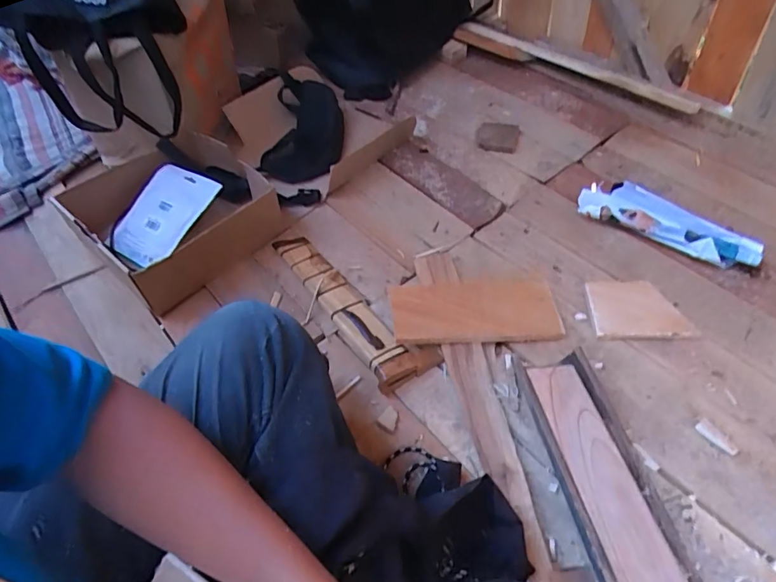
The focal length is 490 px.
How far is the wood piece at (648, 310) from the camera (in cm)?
70.1
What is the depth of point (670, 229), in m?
0.767
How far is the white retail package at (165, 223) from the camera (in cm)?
89.7
